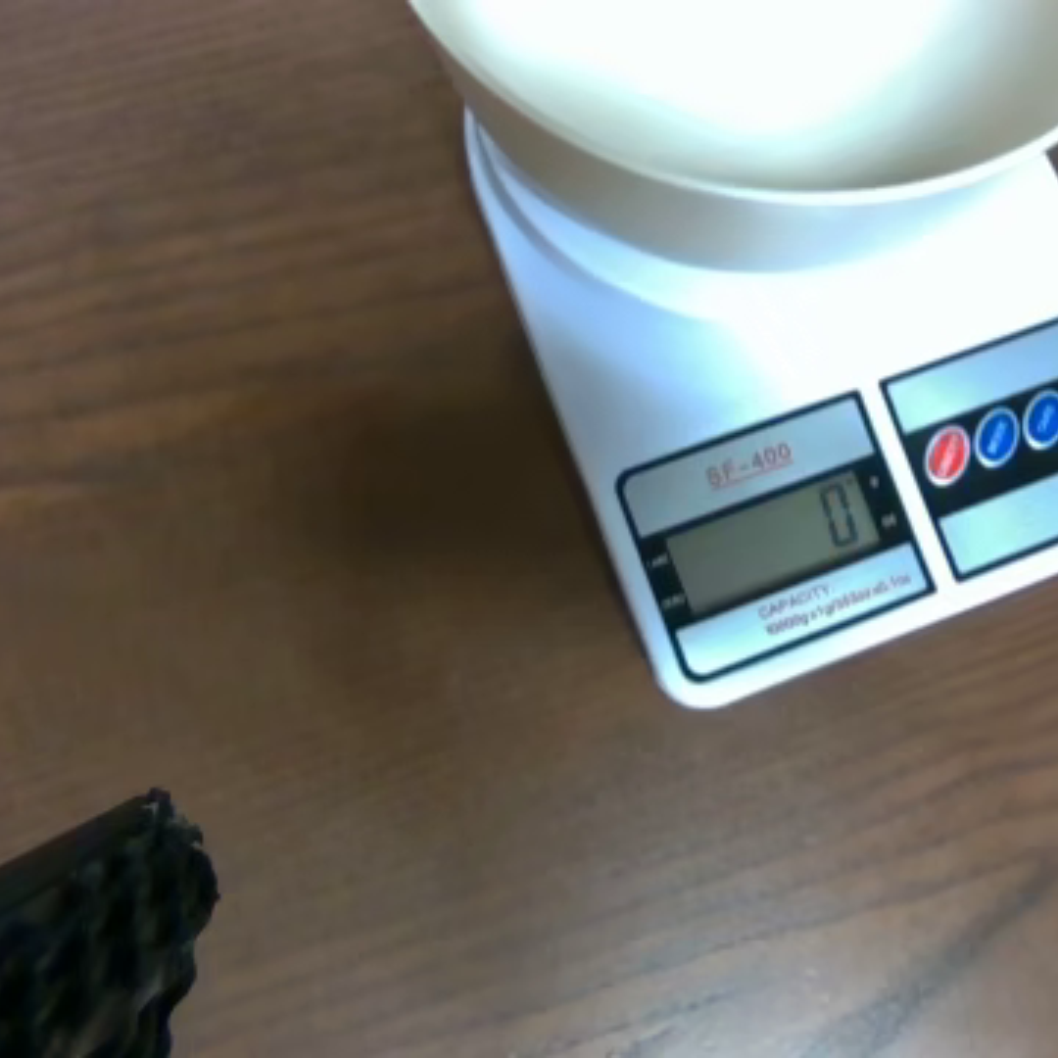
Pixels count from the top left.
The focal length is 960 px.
The object referred to as the display is roughly 2.0in long.
The range from the camera to the display is 9.4in.
Edge to edge, the display spans 0.8in.
